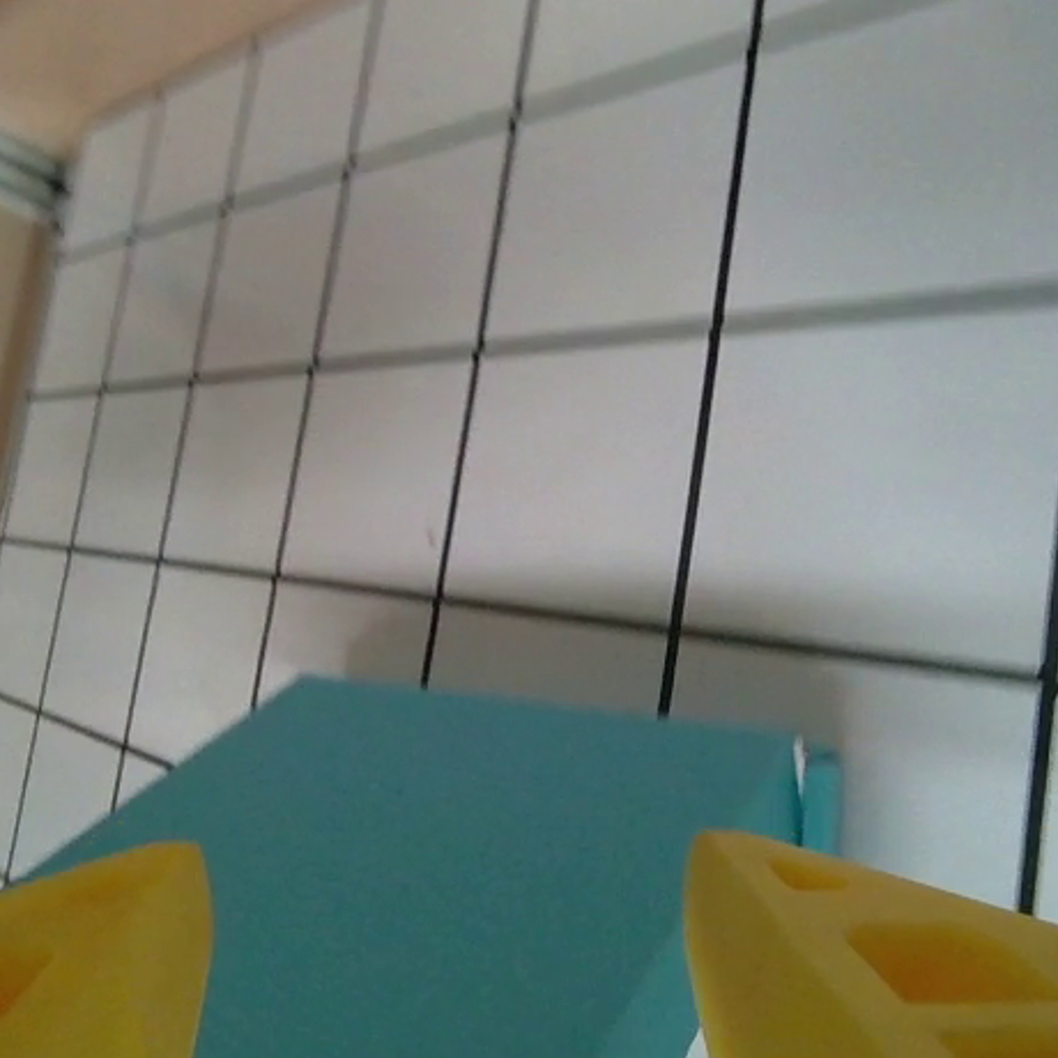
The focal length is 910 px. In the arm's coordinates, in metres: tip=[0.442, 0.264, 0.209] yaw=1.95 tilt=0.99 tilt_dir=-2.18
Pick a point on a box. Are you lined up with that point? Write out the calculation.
Box: at (470, 796)
Going straight down, the gripper lands at: (924, 852)
Offset right in the image ≈ -0.093 m
Offset up in the image ≈ 0.017 m
Image right, in the arm's axes = (cos(yaw), sin(yaw)) = (cos(1.95), sin(1.95)) = (-0.370, 0.929)
Image up, in the arm's axes = (-sin(yaw), cos(yaw)) = (-0.929, -0.370)
Move = offset right * image right + offset up * image up = -0.093 * (-0.370, 0.929) + 0.017 * (-0.929, -0.370) = (0.019, -0.093) m
New position = tip + move = (0.442, 0.264) + (0.019, -0.093) = (0.461, 0.171) m
Distance to move = sqrt(0.019^2 + (-0.093)^2) = 0.095 m
Lined up (within 0.02 m)? 0.095 >= 0.02, so no
